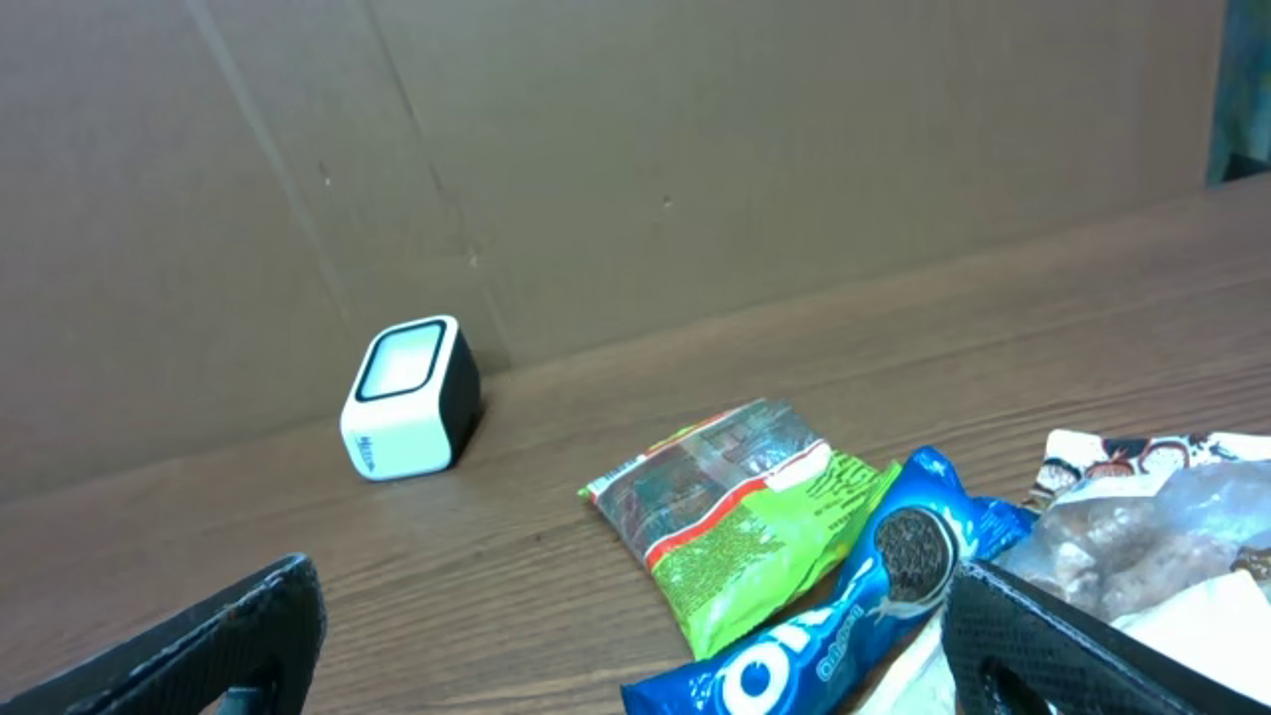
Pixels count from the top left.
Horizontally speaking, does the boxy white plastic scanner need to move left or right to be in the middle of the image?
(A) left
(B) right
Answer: B
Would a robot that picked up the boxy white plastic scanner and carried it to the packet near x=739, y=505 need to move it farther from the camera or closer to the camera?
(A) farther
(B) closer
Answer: B
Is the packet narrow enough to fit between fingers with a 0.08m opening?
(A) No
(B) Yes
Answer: A
